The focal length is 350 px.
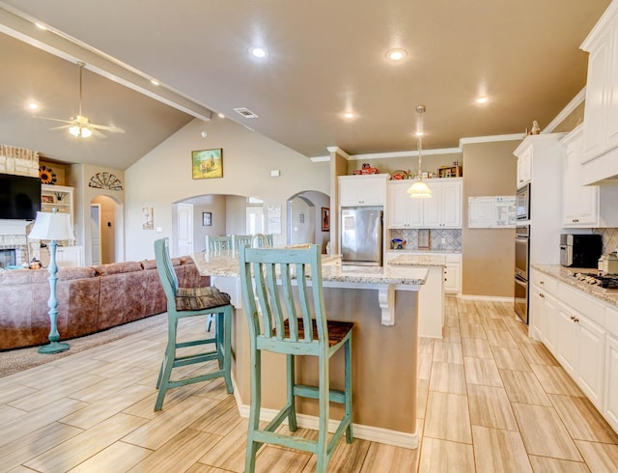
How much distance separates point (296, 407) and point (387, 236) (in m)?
4.72

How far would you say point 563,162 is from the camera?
149 inches

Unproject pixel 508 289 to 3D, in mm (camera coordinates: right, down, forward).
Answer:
(3327, 878, 5812)

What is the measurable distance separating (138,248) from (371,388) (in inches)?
337

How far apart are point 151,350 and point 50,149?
6.24 meters

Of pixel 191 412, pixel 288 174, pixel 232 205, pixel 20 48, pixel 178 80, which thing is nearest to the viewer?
pixel 191 412

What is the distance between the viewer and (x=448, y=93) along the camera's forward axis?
3840 millimetres

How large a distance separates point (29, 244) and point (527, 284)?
29.8ft

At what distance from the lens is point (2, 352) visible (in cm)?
349

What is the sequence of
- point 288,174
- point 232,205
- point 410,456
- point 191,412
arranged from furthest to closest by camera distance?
point 232,205 → point 288,174 → point 191,412 → point 410,456

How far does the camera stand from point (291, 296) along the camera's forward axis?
1.58 meters

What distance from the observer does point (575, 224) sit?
3.45 metres

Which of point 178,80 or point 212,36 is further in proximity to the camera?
point 178,80

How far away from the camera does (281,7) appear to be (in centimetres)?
238

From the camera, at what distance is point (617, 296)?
2.05 m

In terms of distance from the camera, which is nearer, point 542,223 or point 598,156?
point 598,156

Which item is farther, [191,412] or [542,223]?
[542,223]

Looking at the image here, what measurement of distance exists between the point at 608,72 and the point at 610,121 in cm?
32

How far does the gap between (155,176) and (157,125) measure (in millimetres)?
1339

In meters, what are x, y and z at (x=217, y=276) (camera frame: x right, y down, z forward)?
(-0.64, 0.28, 2.45)

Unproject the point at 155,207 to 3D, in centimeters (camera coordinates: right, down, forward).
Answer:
(-390, -75, 888)

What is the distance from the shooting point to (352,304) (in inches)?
82.3

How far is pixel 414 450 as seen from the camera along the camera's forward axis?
194 cm
